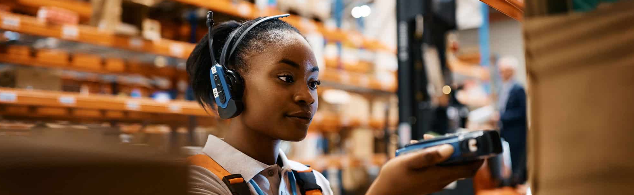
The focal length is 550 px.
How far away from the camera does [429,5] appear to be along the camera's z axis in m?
3.21

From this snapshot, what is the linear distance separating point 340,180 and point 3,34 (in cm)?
337

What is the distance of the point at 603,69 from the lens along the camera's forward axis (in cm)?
33

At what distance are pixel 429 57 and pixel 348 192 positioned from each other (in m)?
2.39

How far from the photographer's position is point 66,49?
133 inches

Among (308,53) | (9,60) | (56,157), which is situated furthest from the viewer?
(9,60)

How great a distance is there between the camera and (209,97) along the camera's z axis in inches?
41.3

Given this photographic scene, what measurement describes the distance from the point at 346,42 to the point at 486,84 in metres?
4.39

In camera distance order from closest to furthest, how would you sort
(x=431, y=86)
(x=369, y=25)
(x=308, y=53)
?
(x=308, y=53) < (x=431, y=86) < (x=369, y=25)

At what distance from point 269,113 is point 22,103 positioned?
1993mm

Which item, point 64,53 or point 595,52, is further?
point 64,53

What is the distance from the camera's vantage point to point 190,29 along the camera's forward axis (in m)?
3.69

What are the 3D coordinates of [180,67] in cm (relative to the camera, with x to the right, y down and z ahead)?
(-97, -22, 386)

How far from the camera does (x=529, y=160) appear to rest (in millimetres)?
373

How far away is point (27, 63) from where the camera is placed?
9.12ft

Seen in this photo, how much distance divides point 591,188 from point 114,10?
9.56 feet

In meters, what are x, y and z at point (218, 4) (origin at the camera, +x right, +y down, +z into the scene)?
(-0.60, -0.57, 3.31)

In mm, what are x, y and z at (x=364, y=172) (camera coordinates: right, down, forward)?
(452, 720, 5349)

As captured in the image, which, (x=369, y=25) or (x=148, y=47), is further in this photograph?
(x=369, y=25)

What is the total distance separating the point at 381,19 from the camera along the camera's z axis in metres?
5.57

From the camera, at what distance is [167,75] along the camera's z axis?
366cm

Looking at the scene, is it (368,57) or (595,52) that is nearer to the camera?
(595,52)

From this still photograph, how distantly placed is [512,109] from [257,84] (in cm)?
398
